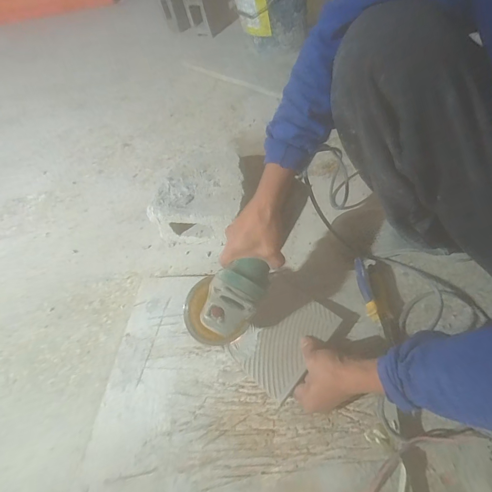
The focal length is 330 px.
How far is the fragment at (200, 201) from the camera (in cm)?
72.2
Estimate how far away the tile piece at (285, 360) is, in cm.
50.5
